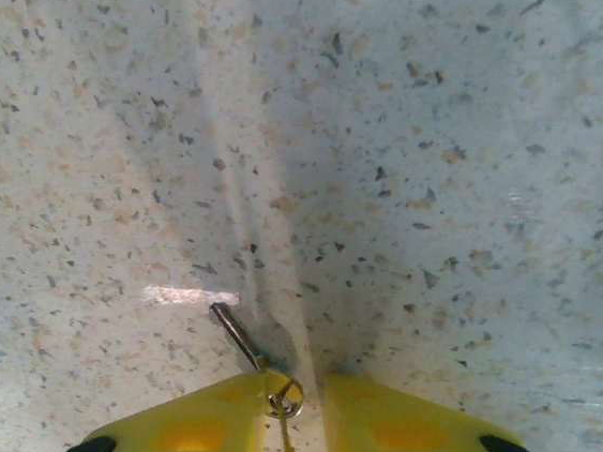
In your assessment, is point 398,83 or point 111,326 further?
point 111,326

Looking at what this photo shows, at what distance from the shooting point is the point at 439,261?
76 millimetres

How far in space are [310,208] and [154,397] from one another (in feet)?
0.219

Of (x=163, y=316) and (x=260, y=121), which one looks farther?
(x=163, y=316)

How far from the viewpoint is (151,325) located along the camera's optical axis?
0.315ft

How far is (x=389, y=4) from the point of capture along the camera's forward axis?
0.064 meters

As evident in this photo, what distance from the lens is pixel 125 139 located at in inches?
3.19

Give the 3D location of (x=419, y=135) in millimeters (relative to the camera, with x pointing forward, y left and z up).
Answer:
(69, -19, 15)

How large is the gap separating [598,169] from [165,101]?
0.238 feet

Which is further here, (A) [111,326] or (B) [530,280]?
(A) [111,326]

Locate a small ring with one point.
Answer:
[285, 401]

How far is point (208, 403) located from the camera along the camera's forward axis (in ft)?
0.242

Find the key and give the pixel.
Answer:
[239, 335]

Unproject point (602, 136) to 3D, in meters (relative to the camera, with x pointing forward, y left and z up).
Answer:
(0.064, -0.045, 0.013)

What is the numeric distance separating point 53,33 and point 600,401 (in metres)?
0.122

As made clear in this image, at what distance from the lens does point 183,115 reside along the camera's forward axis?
0.077 metres

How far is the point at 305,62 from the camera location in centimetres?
6.9

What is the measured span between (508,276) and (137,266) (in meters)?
0.074

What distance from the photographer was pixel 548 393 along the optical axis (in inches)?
3.13
